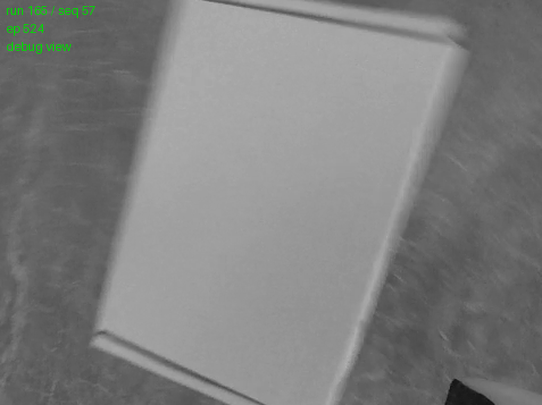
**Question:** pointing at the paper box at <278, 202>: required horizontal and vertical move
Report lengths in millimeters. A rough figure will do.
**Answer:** 18 mm to the right; 13 mm up

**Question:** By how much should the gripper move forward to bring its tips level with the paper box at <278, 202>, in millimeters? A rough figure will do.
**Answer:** approximately 82 mm

